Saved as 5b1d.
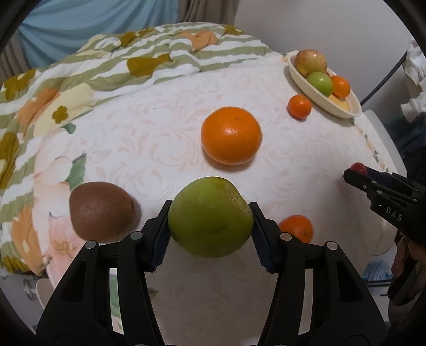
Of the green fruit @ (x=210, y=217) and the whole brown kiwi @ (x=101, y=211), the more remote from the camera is the whole brown kiwi.
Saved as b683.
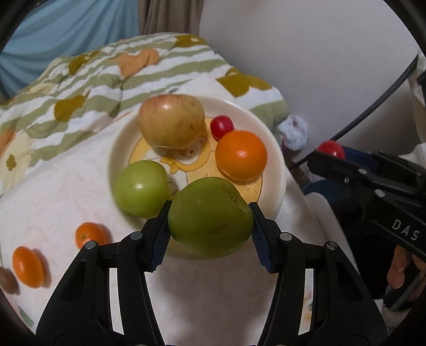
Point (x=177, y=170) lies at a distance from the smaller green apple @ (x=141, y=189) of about 6.6 cm.
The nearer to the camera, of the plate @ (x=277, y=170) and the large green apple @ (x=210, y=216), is the large green apple.
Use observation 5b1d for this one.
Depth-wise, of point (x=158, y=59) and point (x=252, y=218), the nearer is point (x=252, y=218).
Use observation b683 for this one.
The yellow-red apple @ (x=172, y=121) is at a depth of 14.3 cm.
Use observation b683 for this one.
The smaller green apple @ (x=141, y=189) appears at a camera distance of 12.3 cm.
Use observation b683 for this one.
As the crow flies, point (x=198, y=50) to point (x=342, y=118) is 70.6 cm.
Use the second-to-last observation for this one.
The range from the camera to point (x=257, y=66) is 27.9 cm.
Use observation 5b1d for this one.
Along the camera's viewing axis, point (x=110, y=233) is 10.2 cm out.
